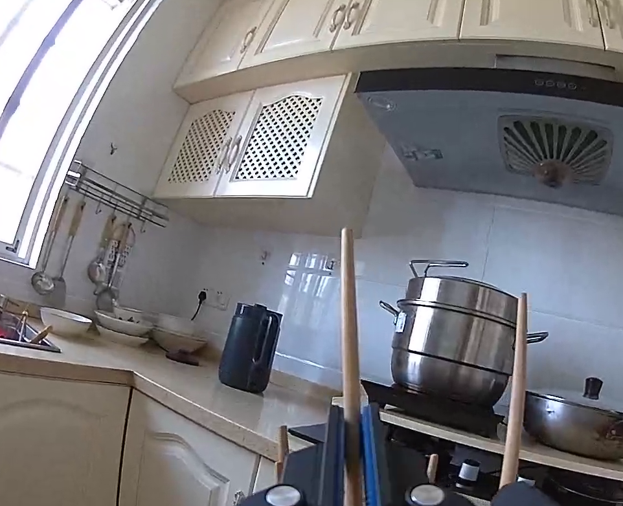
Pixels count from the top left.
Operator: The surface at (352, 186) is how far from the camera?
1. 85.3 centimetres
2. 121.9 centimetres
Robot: 2
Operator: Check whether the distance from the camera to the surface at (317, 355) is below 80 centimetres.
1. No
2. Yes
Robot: 1
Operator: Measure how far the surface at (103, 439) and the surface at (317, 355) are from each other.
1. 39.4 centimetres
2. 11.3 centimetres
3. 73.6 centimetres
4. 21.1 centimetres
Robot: 3
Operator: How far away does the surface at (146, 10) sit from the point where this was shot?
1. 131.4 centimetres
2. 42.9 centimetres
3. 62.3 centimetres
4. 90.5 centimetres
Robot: 1
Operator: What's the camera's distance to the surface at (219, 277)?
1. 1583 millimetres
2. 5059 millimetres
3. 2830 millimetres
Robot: 1
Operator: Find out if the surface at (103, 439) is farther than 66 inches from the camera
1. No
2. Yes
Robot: 1
